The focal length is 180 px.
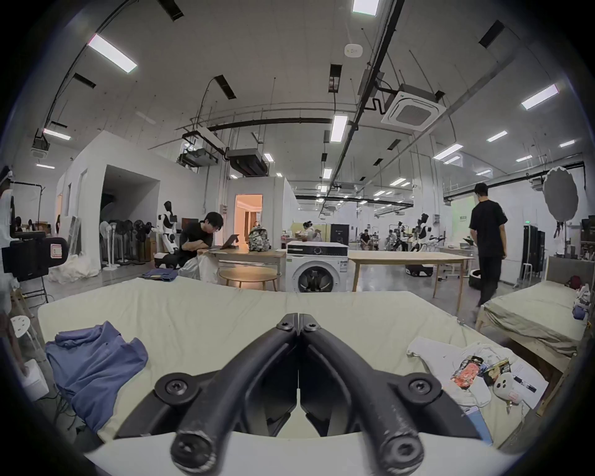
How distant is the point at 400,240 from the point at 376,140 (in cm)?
448.0

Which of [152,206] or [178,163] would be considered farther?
[178,163]

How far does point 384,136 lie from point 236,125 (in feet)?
19.393

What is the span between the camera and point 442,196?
5148mm

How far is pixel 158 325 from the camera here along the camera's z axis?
503 millimetres

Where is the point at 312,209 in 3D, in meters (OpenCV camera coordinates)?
(0.739, -1.356, 8.361)

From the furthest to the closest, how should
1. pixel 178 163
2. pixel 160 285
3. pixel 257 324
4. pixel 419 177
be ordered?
pixel 419 177 → pixel 178 163 → pixel 160 285 → pixel 257 324

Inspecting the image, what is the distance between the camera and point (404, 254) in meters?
1.933

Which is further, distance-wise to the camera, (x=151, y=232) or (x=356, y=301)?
(x=151, y=232)

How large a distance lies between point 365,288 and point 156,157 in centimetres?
642.6

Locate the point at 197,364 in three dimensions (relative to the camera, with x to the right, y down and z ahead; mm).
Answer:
(-296, 374, 379)

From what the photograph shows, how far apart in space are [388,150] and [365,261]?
8047mm

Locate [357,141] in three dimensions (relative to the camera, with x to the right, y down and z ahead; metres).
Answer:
(2.711, -4.370, 6.906)

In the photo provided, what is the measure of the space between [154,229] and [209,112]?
4783mm

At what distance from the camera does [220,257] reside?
1.797 meters

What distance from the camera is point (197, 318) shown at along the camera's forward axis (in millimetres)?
643

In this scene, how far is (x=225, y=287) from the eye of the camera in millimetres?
1108

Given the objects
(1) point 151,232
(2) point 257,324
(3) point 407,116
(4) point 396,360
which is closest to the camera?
(4) point 396,360

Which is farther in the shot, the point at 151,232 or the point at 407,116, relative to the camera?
the point at 151,232

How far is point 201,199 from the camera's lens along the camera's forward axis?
19.892 ft

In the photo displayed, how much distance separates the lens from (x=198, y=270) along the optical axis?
1759mm

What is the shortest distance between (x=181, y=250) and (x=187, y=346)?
164.1 cm

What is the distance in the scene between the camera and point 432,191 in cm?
527.7
